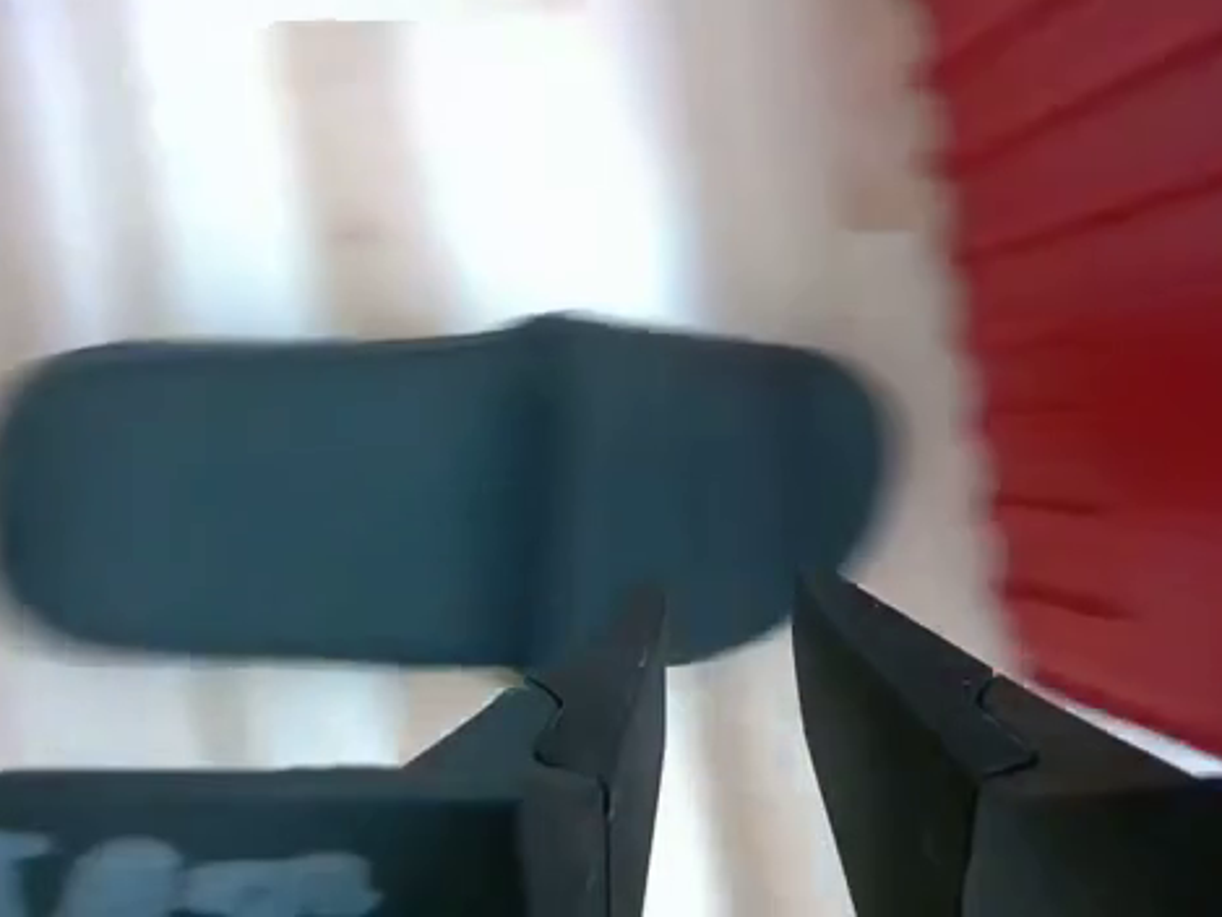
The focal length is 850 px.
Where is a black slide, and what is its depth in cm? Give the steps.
Position in the image: (392, 501)
Opposite edges: (436, 339), (436, 663)
Span in pixels = 663 - 339 = 324 px
Physical span ≈ 8.3 cm
Distance = focal length · physical span / span in pixels = 850 · 8.3 / 324 = 21.8 cm
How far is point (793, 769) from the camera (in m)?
0.287
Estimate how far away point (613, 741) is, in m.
0.062
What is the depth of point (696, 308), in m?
0.273
